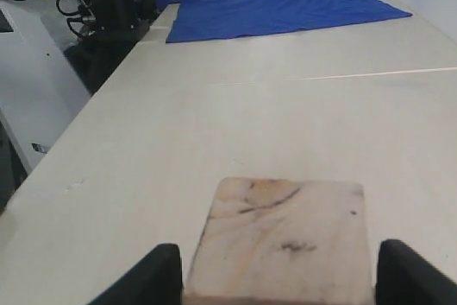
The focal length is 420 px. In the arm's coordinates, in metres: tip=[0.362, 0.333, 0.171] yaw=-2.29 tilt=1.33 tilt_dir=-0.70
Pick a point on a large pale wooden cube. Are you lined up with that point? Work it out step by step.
Large pale wooden cube: pixel (278, 298)
Where the gripper would land if it went straight down: (279, 274)
Offset right in the image ≈ 0.000 m
Offset up in the image ≈ -0.026 m
Image right, in the arm's axes = (cos(yaw), sin(yaw)) = (cos(-2.29), sin(-2.29)) = (-0.659, -0.752)
Image up, in the arm's axes = (-sin(yaw), cos(yaw)) = (0.752, -0.659)
Move = offset right · image right + offset up · image up = 0.000 · (-0.659, -0.752) + (-0.026) · (0.752, -0.659) = (-0.020, 0.017) m
New position = tip + move = (0.362, 0.333) + (-0.020, 0.017) = (0.342, 0.350) m
Length of the move = √((-0.020)² + 0.017²) = 0.026 m
Lined up (within 0.02 m)? 0.026 ≥ 0.02, so no
